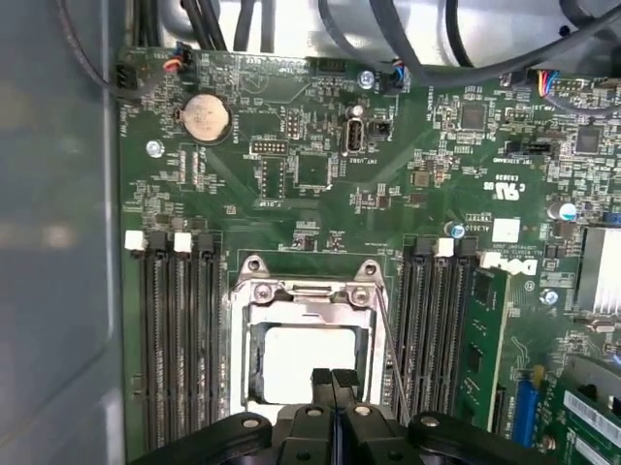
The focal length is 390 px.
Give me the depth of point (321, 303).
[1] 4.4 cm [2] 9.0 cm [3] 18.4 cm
3
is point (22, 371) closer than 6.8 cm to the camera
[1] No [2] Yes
1
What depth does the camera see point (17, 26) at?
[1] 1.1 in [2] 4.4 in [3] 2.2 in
2
